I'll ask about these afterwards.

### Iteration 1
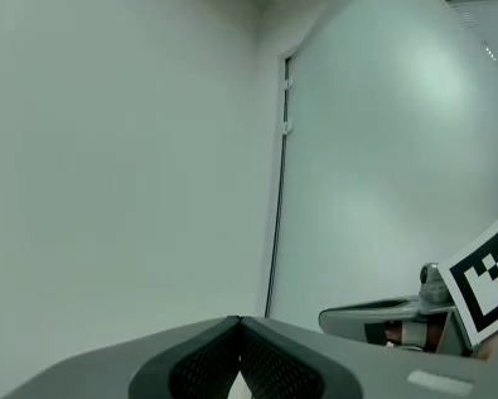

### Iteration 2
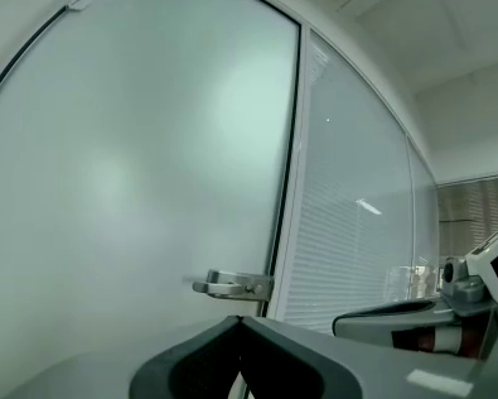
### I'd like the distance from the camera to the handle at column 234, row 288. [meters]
0.424m.

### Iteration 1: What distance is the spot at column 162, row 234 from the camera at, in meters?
0.682m.

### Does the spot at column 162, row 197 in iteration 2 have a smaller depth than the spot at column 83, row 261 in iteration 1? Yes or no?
Yes.

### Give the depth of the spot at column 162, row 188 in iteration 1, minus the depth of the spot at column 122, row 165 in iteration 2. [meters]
0.334m.

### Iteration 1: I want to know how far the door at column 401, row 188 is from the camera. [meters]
0.590m.

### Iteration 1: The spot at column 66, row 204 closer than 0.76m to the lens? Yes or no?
Yes.

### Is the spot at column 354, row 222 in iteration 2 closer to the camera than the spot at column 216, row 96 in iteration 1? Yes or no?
Yes.

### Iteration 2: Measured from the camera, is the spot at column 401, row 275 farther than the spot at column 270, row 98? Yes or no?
Yes.

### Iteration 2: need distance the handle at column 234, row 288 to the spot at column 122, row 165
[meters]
0.385m.

